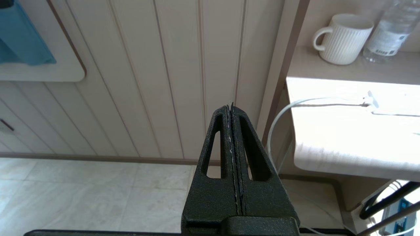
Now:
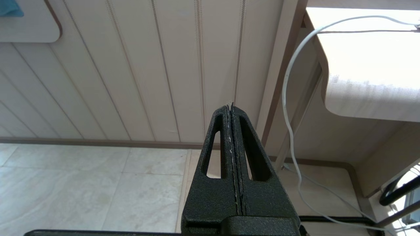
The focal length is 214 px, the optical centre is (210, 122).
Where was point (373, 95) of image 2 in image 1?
[326, 160]
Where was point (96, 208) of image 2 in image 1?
[110, 219]
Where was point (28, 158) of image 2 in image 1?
[47, 172]
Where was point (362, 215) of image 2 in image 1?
[344, 227]
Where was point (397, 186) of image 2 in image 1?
[376, 201]
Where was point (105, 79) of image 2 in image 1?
[120, 109]
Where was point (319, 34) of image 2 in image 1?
[292, 108]
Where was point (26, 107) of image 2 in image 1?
[48, 129]
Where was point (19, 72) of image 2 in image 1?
[46, 103]
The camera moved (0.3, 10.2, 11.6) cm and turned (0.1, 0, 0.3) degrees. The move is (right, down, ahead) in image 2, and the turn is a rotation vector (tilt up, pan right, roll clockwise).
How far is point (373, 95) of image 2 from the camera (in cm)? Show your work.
In image 1: (326, 160)
Lens distortion: small
With the camera's turn undone = (326, 160) rotated by (-0.1, 0, -0.3) degrees = (326, 160)
Parallax in y = 160 − 95 = 65 px
Pixels from centre = 160 − 122 = 38 px
Depth = (focal length × move down − pixels from centre × move ahead) ÷ parallax = (214 × 10.2 − 38 × 11.6) ÷ 65 = (2182.8 − 440.8) ÷ 65 = 1742 ÷ 65 = 26.8 cm
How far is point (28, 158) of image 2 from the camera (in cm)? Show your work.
In image 1: (47, 172)
Lens distortion: small
With the camera's turn undone = (47, 172) rotated by (-0.1, 0, -0.3) degrees = (47, 173)
Parallax in x = 47 − 28 = 19 px
Pixels from centre = 47 − 210 = -163 px
Depth = (focal length × move right − pixels from centre × move ahead) ÷ parallax = (214 × 0.3 − (-163) × 11.6) ÷ 19 = (64.2 − (-1890.8)) ÷ 19 = 1955 ÷ 19 = 102.9 cm
